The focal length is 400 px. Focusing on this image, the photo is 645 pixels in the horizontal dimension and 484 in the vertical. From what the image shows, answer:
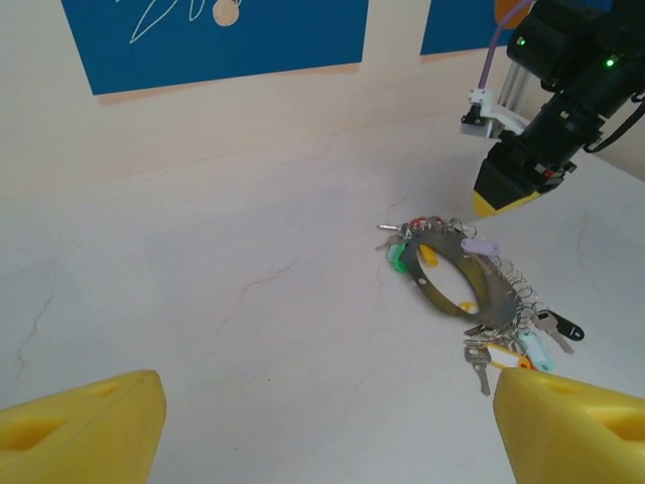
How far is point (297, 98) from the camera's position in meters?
0.66

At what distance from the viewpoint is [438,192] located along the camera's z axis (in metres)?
0.62

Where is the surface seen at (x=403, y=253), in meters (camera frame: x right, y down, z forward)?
(0.100, 0.015, 0.491)

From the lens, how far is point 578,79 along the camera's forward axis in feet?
1.20

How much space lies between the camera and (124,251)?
48.3cm

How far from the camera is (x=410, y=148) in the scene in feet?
2.35

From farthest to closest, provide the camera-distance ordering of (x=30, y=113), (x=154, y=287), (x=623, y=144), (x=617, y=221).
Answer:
(x=623, y=144) → (x=617, y=221) → (x=30, y=113) → (x=154, y=287)

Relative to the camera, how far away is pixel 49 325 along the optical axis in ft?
1.31

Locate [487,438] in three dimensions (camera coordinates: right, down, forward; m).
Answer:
(0.143, 0.171, 0.341)

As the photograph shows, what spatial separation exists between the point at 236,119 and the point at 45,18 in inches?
10.31

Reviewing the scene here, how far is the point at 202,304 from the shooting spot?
0.43m

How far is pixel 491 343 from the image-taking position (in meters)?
0.41

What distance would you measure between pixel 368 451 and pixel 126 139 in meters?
0.52

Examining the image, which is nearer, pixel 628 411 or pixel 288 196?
pixel 628 411

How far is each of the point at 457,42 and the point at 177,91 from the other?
51.5cm

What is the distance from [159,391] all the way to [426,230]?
471 mm

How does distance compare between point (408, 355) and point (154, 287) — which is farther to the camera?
point (154, 287)
